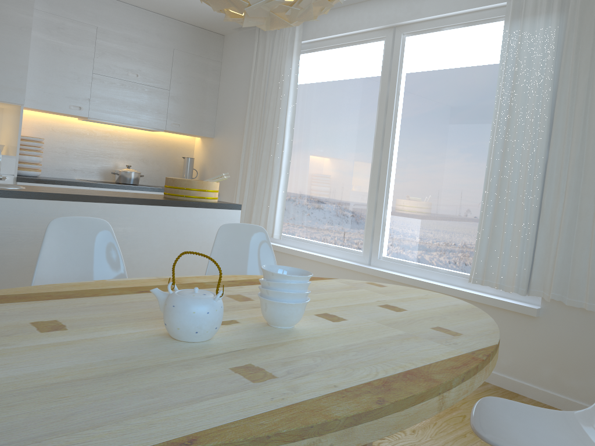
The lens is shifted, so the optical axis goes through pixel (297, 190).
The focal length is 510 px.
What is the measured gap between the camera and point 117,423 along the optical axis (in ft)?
2.67

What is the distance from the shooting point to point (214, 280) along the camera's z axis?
200 cm

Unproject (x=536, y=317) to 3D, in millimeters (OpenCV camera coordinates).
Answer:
(1438, 765, 3100)

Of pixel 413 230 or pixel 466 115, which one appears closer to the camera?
pixel 466 115

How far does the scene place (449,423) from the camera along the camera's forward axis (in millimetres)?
2625

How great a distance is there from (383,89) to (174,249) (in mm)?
2087

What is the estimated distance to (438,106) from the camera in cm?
380

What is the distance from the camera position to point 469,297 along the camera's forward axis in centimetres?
336

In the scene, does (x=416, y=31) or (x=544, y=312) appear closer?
(x=544, y=312)

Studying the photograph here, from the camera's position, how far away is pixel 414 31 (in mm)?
3972

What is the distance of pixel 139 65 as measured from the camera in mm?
5106

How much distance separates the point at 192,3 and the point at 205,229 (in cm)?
245

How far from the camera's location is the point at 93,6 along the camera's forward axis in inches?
187

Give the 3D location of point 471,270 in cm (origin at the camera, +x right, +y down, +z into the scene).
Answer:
(114, 52, 337)

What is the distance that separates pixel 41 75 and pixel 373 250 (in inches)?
127

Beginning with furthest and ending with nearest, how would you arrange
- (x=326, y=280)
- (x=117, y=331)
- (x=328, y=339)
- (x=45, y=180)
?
(x=45, y=180) > (x=326, y=280) > (x=328, y=339) > (x=117, y=331)

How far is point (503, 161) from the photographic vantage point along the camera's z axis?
3206 mm

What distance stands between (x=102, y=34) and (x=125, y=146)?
118 cm

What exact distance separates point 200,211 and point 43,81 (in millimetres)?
2244

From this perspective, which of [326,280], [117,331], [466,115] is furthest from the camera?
[466,115]

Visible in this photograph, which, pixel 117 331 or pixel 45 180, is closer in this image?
pixel 117 331

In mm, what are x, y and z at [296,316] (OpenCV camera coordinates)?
(-2, 351, 1429)

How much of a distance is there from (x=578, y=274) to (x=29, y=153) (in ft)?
14.4
